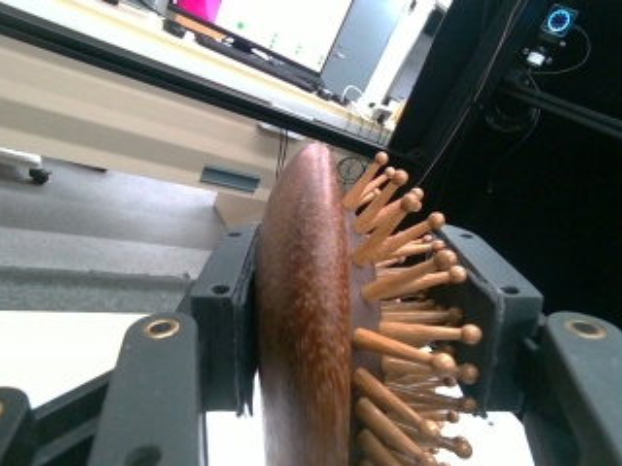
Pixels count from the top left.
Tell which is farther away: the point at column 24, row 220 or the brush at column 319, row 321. That would be the point at column 24, row 220.
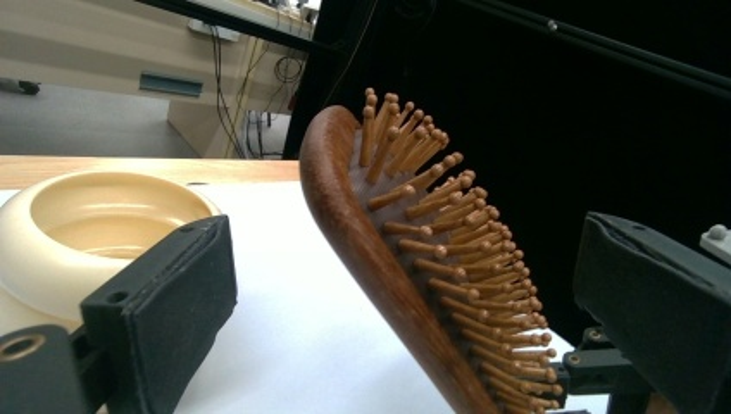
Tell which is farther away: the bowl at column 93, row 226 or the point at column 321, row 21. That would be the point at column 321, row 21.
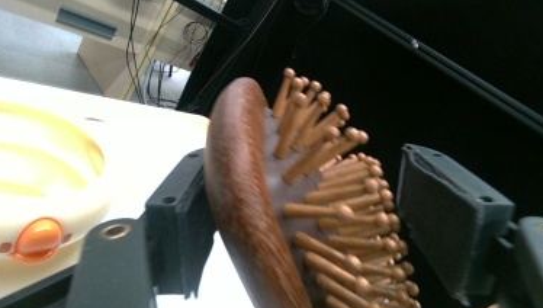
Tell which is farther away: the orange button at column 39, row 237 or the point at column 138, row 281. That would be the orange button at column 39, row 237.
